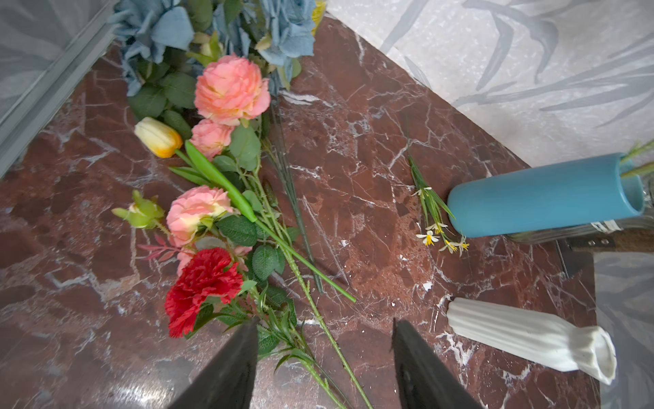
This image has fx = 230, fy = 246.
If the gripper moves left in the camera's view, relative to the red carnation is it heading away from it or toward it? Answer: Toward it.
To slide the red carnation to the horizontal centre of the photo, which way should it move, right or left? Answer: Right.
